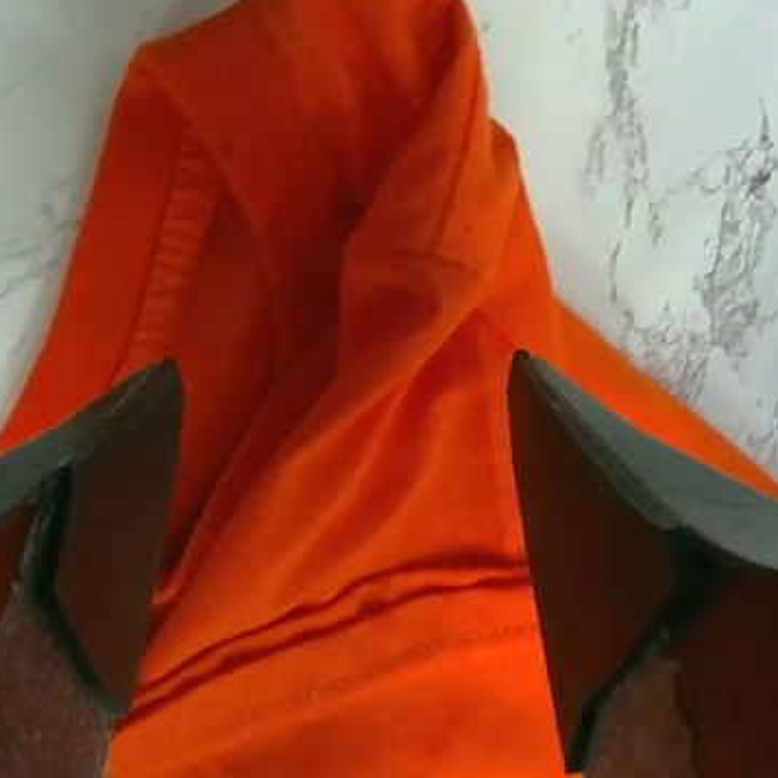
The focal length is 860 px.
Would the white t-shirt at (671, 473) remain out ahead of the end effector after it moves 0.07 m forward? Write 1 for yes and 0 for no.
I can't see the white t-shirt here.
